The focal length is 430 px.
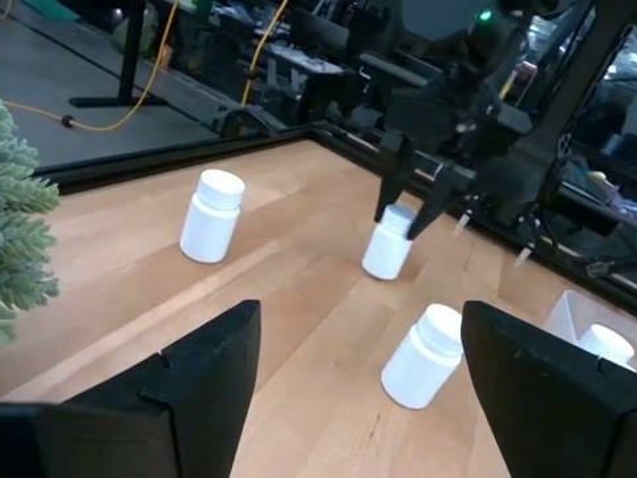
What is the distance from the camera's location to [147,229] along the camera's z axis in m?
0.374

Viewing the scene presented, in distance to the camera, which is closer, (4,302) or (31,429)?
(31,429)

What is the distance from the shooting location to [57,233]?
0.325m

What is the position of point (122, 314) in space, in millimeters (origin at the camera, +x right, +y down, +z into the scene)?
(-131, 50, 283)

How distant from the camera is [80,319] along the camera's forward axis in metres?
0.266

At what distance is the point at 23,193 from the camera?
0.174 m

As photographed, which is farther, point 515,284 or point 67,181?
point 515,284

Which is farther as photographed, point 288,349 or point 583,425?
point 288,349

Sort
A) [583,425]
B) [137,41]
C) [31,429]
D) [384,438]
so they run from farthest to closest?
[137,41] > [384,438] > [583,425] > [31,429]

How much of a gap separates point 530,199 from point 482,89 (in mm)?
377

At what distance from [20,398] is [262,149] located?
501mm

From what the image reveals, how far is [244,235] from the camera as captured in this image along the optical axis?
428 millimetres

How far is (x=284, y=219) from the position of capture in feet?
1.607

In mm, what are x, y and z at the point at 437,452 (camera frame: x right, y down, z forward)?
(80, 144, 288)

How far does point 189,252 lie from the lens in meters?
0.362

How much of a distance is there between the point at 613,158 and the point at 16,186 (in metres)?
3.431

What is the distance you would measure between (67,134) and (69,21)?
2.754 m

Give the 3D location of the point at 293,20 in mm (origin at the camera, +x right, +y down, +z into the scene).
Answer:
(-136, -1200, 2362)

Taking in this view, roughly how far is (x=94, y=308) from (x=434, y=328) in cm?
22.5

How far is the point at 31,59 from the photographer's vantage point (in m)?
3.145

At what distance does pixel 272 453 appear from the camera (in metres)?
0.240

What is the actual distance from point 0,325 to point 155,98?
3616 mm

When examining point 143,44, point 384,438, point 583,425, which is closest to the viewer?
point 583,425
